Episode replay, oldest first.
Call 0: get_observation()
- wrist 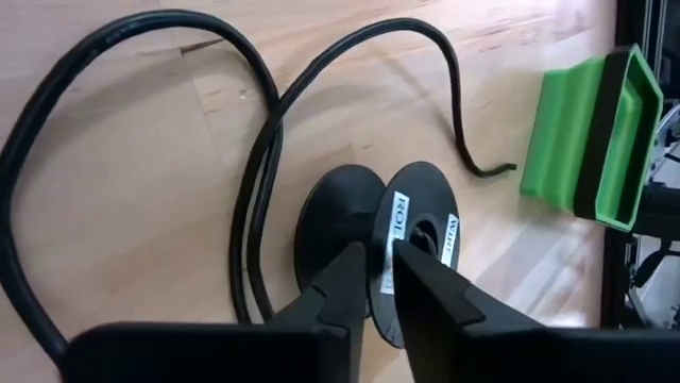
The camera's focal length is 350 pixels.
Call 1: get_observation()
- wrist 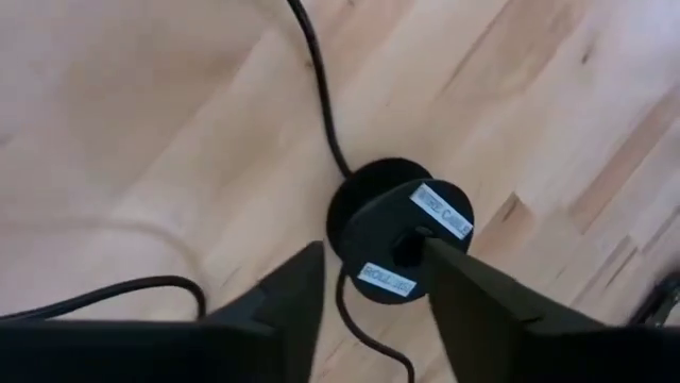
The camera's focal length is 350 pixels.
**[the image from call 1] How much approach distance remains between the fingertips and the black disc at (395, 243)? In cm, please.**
Close to 5.2 cm.

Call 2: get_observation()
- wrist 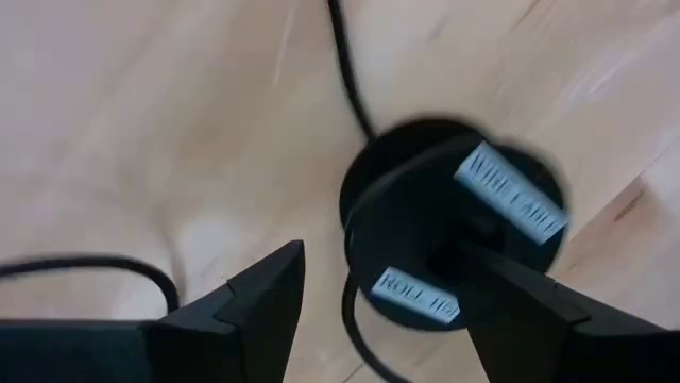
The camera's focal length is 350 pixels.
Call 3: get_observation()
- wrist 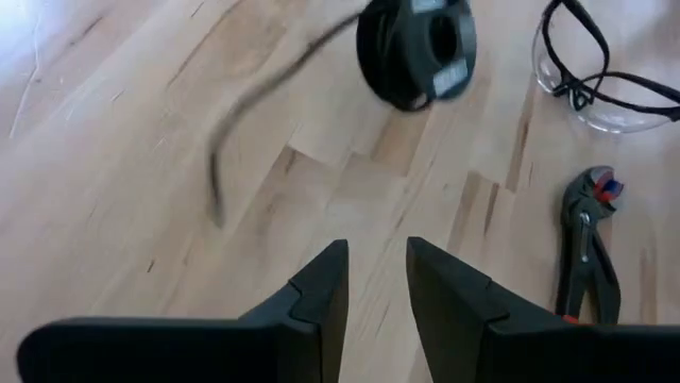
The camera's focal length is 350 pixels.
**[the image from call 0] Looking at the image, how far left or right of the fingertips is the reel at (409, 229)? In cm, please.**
Around 1.3 cm right.

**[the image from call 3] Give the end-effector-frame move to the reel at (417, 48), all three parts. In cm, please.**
The reel at (417, 48) is 3.5 cm right, 6.7 cm up and 12.8 cm forward.

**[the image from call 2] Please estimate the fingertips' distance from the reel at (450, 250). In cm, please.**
Distance is 2.3 cm.

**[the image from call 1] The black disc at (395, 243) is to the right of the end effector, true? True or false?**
true

